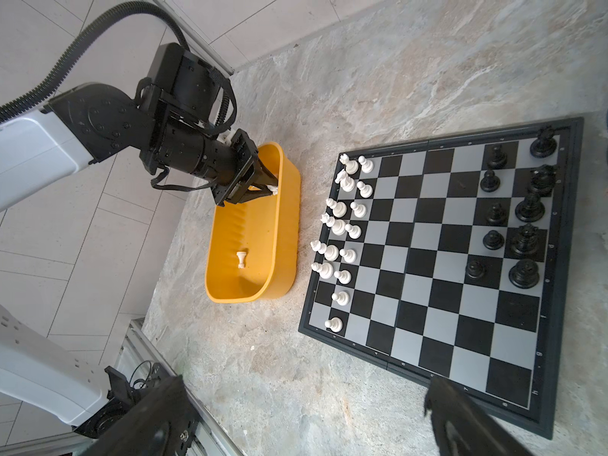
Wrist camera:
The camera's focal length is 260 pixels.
**Question:** How far from the camera would you say the spot at pixel (x=408, y=75) is? Reply in plain English.
**Answer:** Looks like 0.385 m.

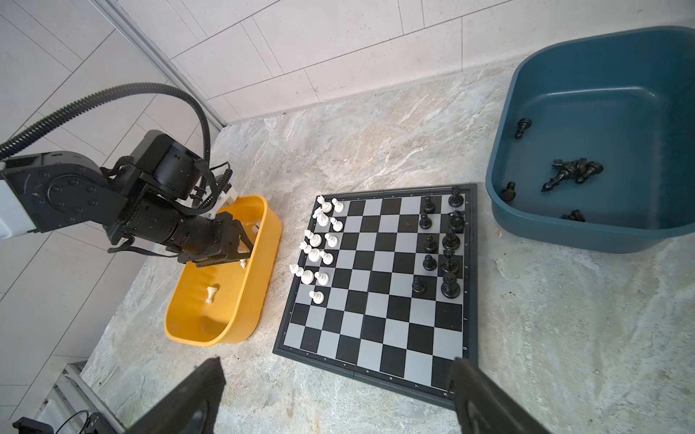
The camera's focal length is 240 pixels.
**Question:** How far from the camera would you say the spot at pixel (x=295, y=155) is? Reply in plain English.
**Answer:** Looks like 0.564 m.

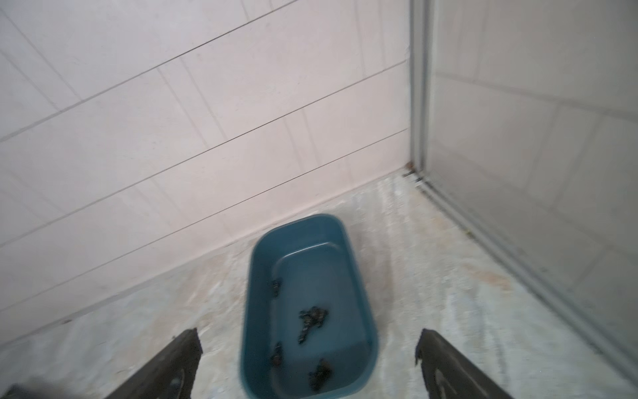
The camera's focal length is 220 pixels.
**Question:** How far from the camera would you say the spot at pixel (x=353, y=256) is? Reply in plain English.
**Answer:** Looks like 0.308 m.

